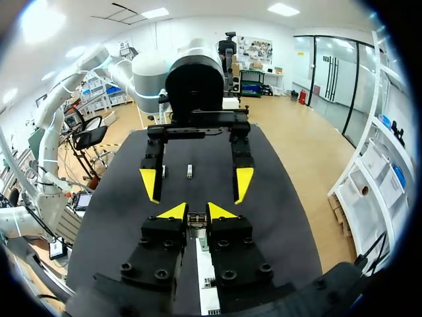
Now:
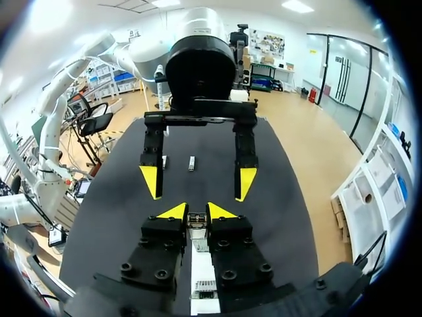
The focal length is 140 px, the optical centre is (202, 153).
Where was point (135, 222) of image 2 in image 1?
[139, 230]
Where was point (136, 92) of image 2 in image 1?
[128, 104]
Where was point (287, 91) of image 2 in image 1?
[277, 95]
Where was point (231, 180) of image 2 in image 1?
[228, 185]
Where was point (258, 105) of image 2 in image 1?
[249, 112]
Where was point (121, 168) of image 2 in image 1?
[121, 179]
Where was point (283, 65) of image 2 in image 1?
[271, 70]
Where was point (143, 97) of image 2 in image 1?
[136, 109]
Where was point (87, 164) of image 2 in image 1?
[83, 178]
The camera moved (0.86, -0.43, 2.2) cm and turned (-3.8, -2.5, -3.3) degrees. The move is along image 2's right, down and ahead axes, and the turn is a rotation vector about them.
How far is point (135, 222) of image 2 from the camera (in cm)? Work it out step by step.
In image 1: (139, 230)
Lens distortion: too large to triangulate
Estimated depth: about 28.2 cm
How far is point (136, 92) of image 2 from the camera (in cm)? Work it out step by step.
In image 1: (128, 104)
Lens distortion: too large to triangulate
Estimated depth: about 361.1 cm
